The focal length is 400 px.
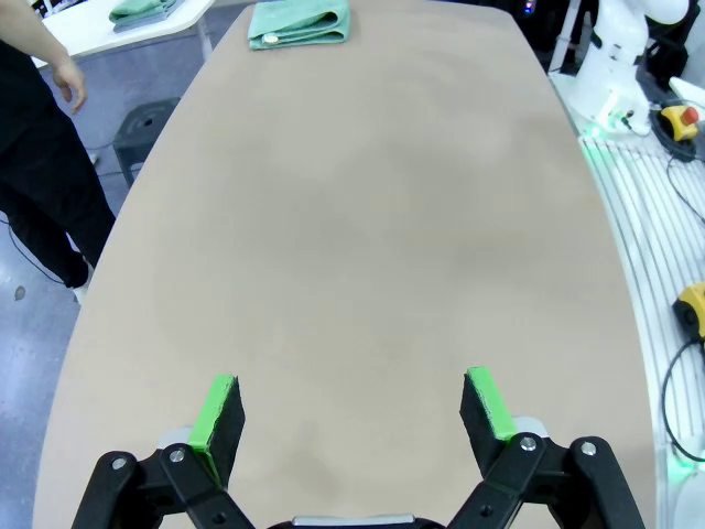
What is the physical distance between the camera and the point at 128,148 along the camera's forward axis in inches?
48.88

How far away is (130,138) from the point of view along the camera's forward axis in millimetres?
1259

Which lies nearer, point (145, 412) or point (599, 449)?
point (599, 449)

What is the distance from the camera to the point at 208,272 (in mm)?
391

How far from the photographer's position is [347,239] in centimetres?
40.4

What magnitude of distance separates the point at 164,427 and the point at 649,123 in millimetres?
1042

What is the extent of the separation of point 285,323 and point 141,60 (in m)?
3.04

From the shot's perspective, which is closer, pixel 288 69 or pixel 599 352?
pixel 599 352

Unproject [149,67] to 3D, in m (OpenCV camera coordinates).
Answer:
(-1.431, -1.448, 2.331)

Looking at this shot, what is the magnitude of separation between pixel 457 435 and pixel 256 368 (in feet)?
0.60

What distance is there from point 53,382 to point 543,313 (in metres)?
1.64

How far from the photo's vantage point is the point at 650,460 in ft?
0.88

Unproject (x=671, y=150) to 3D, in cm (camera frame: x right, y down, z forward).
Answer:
(73.5, -27.8, 67.5)

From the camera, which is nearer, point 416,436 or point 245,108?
point 416,436

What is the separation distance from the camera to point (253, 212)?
428 millimetres

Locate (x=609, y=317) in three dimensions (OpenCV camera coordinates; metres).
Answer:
(0.263, 0.047, 0.346)

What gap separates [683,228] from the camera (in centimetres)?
57.3

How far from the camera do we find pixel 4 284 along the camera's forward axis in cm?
145.4

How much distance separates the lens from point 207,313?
36.7 centimetres

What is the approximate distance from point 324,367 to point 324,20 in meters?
0.61

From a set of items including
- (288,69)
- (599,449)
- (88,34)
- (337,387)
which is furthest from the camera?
(88,34)

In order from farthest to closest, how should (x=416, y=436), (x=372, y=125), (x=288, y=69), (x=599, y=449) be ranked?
(x=288, y=69) → (x=372, y=125) → (x=416, y=436) → (x=599, y=449)

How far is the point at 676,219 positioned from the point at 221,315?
0.80 m
